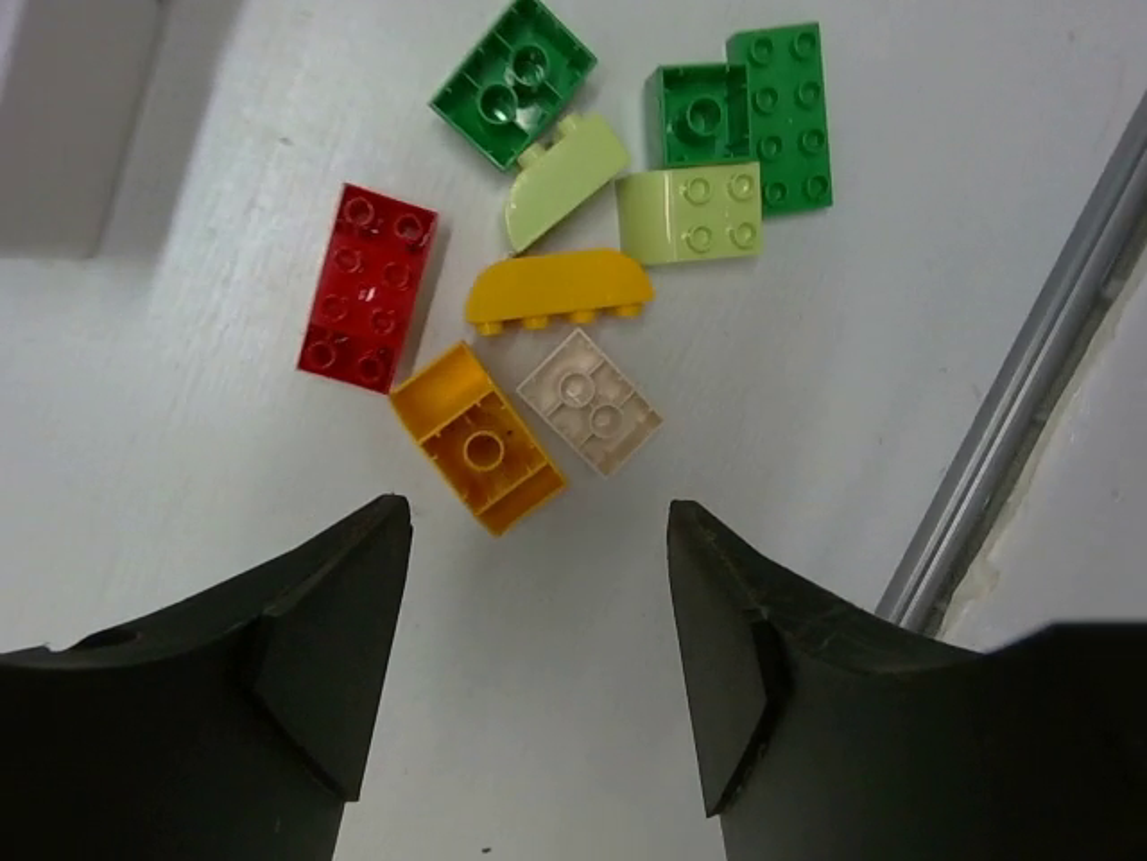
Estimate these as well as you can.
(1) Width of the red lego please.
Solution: 3cm.
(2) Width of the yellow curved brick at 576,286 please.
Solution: 2cm.
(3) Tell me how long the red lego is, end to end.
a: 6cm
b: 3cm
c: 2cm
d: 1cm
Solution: a
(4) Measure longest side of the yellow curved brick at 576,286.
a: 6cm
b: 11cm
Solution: a
